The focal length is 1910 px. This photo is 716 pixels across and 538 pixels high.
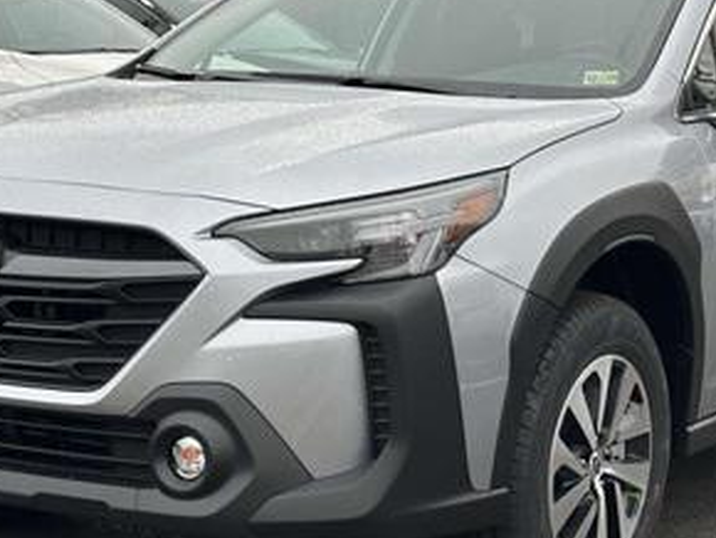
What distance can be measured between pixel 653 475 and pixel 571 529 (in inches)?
13.2

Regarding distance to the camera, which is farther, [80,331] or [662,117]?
[662,117]

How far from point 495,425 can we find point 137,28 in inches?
308

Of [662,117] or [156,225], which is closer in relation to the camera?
[156,225]

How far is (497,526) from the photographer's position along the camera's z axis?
4122mm

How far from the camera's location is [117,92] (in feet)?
16.2

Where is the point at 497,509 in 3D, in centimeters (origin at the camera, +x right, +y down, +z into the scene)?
(30, 51, 406)

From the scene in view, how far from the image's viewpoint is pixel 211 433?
3.76 m

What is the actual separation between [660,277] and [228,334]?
1.38m

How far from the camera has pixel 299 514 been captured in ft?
12.5

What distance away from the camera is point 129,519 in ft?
12.5

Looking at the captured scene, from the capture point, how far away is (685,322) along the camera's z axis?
472cm

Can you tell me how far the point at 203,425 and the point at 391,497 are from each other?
1.34 ft

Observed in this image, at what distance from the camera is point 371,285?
384cm

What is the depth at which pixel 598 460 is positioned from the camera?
443cm

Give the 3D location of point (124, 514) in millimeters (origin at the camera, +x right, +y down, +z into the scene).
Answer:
(-463, 488, 3826)

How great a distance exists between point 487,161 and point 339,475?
0.78 metres

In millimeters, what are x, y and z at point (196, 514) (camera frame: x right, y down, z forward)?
(-317, 482, 3775)

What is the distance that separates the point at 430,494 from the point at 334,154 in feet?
2.45

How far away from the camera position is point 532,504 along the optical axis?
4.15 metres
